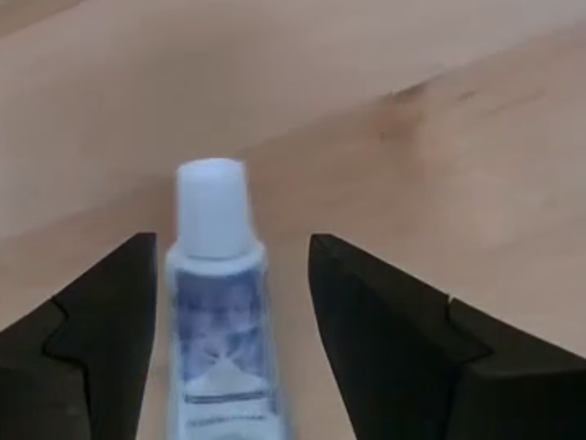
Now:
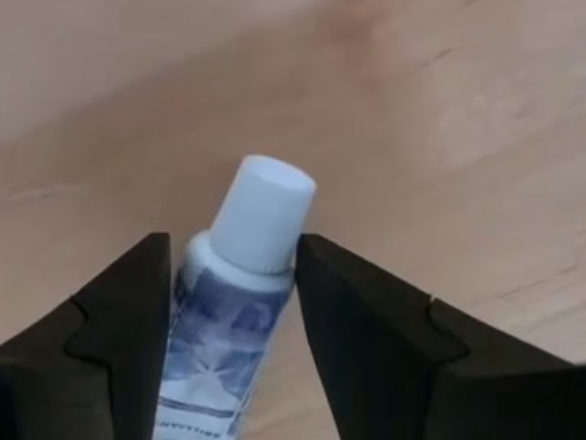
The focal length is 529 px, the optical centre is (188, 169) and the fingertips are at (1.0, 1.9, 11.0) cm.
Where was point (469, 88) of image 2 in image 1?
[502, 179]
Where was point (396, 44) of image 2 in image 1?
[437, 143]
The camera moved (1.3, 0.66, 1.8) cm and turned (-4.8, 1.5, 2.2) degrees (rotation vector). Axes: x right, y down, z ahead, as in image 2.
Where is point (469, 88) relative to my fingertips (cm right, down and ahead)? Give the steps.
In image 1: (502, 179)
Lens distortion: small
Without the rotation = (502, 179) rotated by (4.8, -1.5, -2.2) degrees = (484, 123)
Disparity in y = 123 - 88 = 35 px
Pixels from centre = 123 - 169 = -46 px
Depth = (focal length · move down - pixels from centre · move ahead) / disparity = (529 · 0.66 - (-46) · 1.8) / 35 = (349.14 - (-82.8)) / 35 = 431.94 / 35 = 12.3 cm
Right of the camera = (x - centre x) · depth / focal length = (469 - 188) · 12.3 / 529 = 6.5 cm
Down from the camera = (y - centre y) · depth / focal length = (88 - 169) · 12.3 / 529 = -1.9 cm
Offset = (right, down, depth) - fingertips = (6.5, -1.9, 12.3) - (1.0, 1.9, 11.0) = (5.5, -3.8, 1.3) cm
Would the fingertips close on that exact spot? no
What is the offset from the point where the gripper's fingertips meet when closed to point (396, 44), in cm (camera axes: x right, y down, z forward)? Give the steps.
In image 1: (437, 143)
Lens distortion: small
Without the rotation = (437, 143) rotated by (4.8, -1.5, -2.2) degrees = (420, 90)
Disparity in y = 90 - 44 = 46 px
Pixels from centre = 90 - 169 = -79 px
Depth = (focal length · move down - pixels from centre · move ahead) / disparity = (529 · 0.66 - (-79) · 1.8) / 46 = (349.14 - (-142.2)) / 46 = 491.34 / 46 = 10.7 cm
Right of the camera = (x - centre x) · depth / focal length = (396 - 188) · 10.7 / 529 = 4.2 cm
Down from the camera = (y - centre y) · depth / focal length = (44 - 169) · 10.7 / 529 = -2.5 cm
Offset = (right, down, depth) - fingertips = (4.2, -2.5, 10.7) - (1.0, 1.9, 11.0) = (3.2, -4.4, -0.3) cm
Would the fingertips close on that exact spot? no
